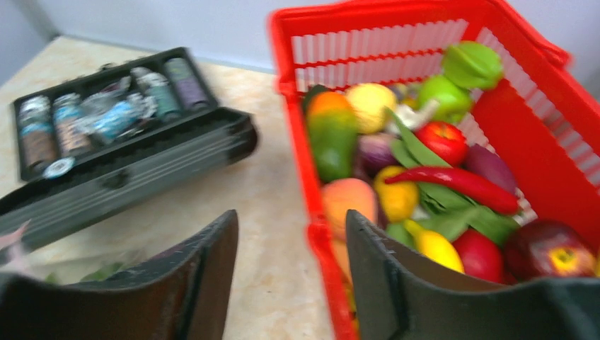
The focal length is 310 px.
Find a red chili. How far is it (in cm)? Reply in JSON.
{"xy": [465, 182], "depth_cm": 35.1}
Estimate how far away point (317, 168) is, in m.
0.346
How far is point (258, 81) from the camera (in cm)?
67.0
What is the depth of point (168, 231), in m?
0.480
